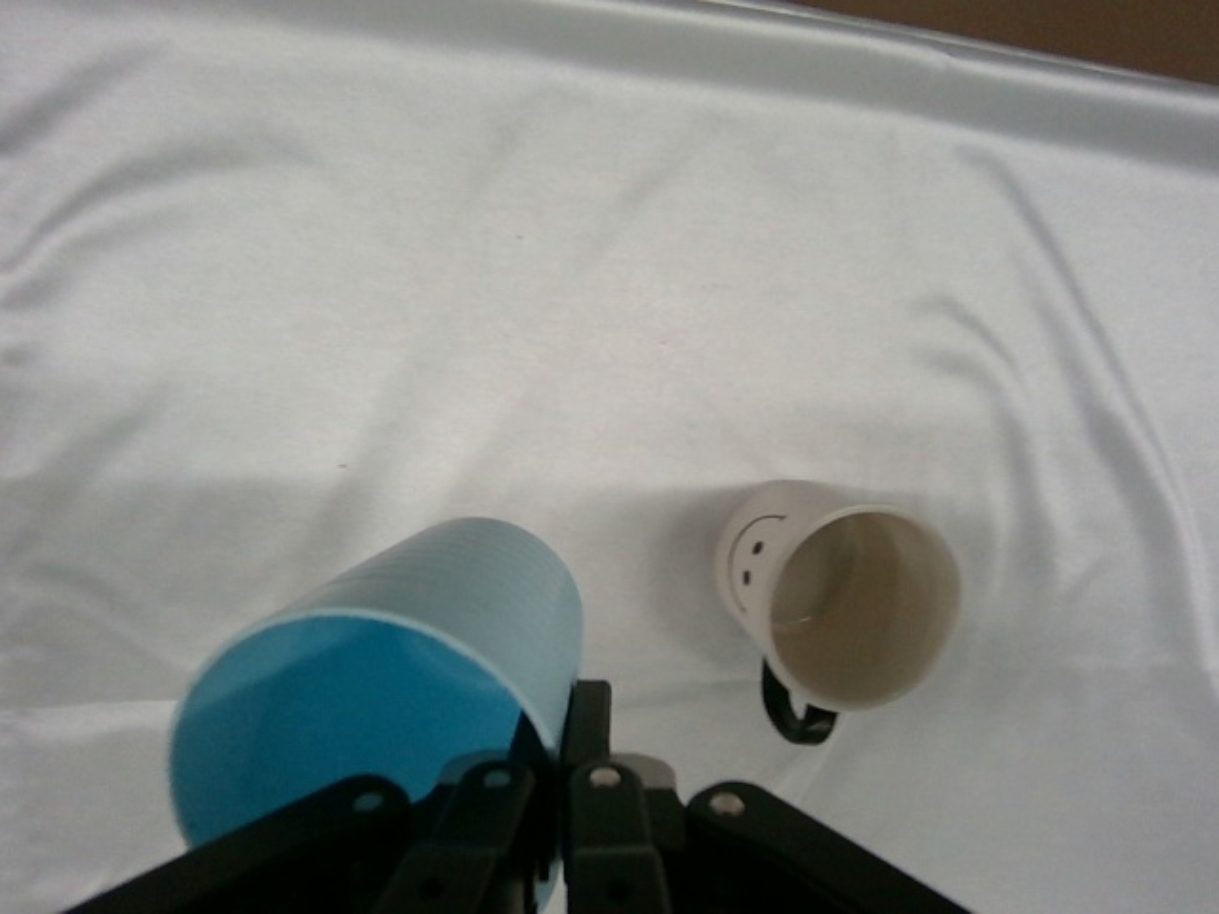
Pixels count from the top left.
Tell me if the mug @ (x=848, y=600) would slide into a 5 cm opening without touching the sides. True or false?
false
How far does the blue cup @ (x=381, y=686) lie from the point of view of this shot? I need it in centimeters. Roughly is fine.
It's roughly 20 cm from the lens.
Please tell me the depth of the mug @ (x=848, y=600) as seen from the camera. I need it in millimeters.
Estimated at 395 mm.
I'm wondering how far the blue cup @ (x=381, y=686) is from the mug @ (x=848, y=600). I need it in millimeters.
roughly 269 mm
